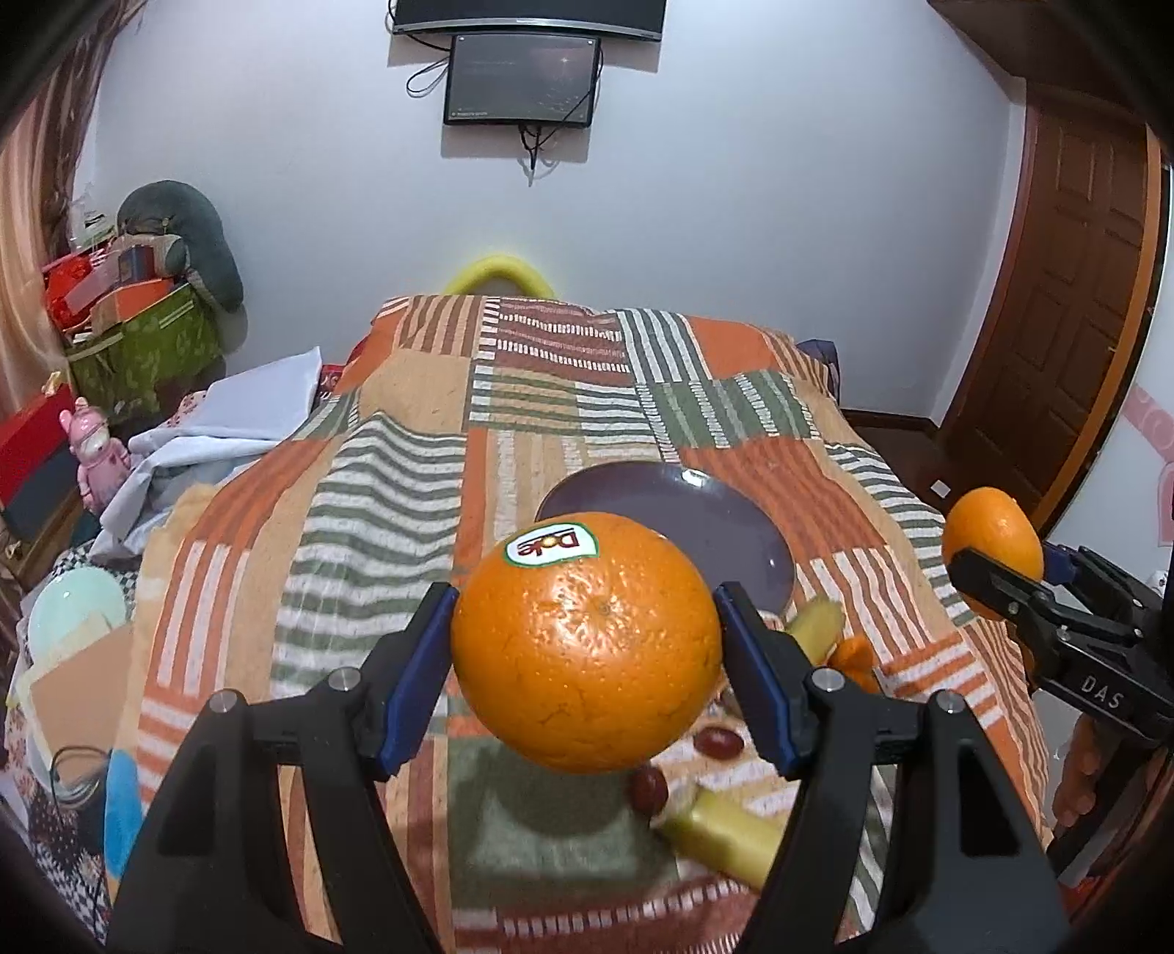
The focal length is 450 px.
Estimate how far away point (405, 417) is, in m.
0.417
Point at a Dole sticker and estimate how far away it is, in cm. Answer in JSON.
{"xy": [553, 546], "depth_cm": 9.8}
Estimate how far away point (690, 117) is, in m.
0.981
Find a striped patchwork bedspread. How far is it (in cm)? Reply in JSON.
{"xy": [382, 514], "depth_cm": 30.4}
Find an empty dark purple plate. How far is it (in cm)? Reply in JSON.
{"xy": [704, 529], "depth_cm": 34.9}
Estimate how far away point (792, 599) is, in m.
0.306
